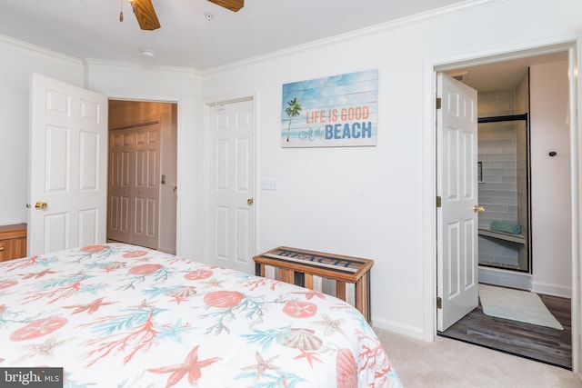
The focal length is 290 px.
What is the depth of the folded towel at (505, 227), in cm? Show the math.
Edges: (490, 224), (521, 229)
Physical span ≈ 39.1 cm
Apparent span = √((521 - 490)² + (229 - 224)²) = 31 px
Distance from the camera = focal length × physical span / apparent span = 290 × 39.1 / 31 = 365.8 cm
